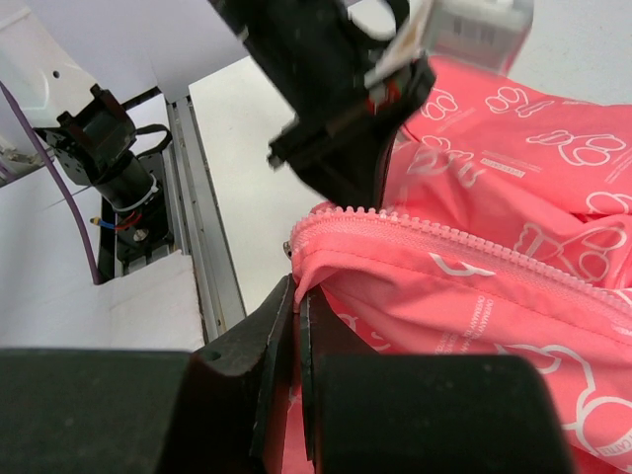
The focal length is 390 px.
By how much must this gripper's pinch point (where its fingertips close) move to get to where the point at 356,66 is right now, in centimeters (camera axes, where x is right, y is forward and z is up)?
(2.9, 6.6, 11.5)

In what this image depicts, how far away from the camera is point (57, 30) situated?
0.607 metres

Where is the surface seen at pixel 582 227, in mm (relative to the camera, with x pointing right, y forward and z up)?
(175, 252, 10)

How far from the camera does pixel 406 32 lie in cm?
18.0

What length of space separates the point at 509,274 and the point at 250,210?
33.8 cm

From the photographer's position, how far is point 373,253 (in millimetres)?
121

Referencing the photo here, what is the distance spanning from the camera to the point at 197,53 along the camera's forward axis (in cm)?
70.6

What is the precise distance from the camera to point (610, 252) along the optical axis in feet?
0.789

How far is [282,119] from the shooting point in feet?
1.752

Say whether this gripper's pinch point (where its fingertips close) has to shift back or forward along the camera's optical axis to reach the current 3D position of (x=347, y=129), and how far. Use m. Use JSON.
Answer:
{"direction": "forward", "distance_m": 0.078}

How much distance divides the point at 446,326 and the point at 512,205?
17.2 cm

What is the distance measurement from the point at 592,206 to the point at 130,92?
29.17 inches

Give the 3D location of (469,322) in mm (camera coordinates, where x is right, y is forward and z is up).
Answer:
(53, 134, -28)

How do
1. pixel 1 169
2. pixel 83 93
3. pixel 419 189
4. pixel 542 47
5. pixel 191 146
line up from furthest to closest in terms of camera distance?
1. pixel 1 169
2. pixel 191 146
3. pixel 542 47
4. pixel 83 93
5. pixel 419 189

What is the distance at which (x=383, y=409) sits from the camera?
30 mm

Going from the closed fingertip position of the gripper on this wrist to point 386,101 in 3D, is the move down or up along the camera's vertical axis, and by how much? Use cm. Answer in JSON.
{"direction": "up", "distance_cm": 9.1}

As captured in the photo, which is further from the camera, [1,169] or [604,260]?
[1,169]

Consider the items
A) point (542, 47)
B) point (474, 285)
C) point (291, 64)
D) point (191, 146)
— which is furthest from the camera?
point (191, 146)

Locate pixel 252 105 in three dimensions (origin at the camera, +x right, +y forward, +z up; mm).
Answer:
(-97, 587, 209)

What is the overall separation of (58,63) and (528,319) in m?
0.441

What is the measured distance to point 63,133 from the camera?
38.2cm

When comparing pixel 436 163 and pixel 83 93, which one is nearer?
pixel 436 163

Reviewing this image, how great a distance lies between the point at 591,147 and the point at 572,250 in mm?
111

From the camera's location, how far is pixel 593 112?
0.331 meters

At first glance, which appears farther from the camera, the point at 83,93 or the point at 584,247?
the point at 83,93

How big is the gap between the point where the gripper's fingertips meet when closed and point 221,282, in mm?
256

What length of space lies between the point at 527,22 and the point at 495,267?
10.9cm
